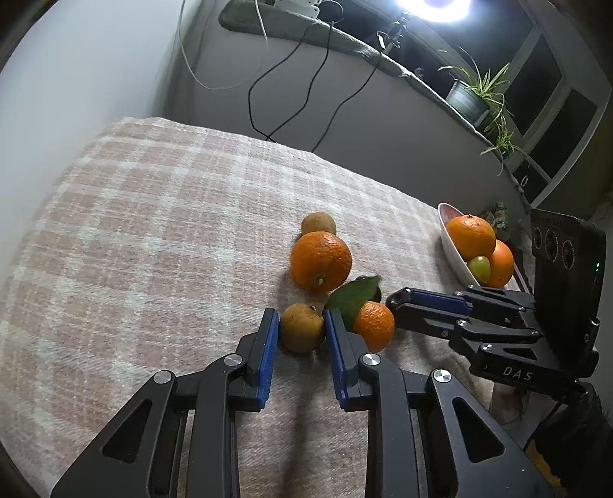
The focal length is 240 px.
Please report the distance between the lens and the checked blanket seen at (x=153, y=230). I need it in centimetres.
12.9 cm
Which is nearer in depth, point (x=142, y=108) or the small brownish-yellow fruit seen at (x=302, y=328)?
the small brownish-yellow fruit seen at (x=302, y=328)
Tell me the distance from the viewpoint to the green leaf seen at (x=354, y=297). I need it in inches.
5.1 in
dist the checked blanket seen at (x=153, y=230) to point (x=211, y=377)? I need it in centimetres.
10.5 cm
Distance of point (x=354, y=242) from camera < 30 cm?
yes
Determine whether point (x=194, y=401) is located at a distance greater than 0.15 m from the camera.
no
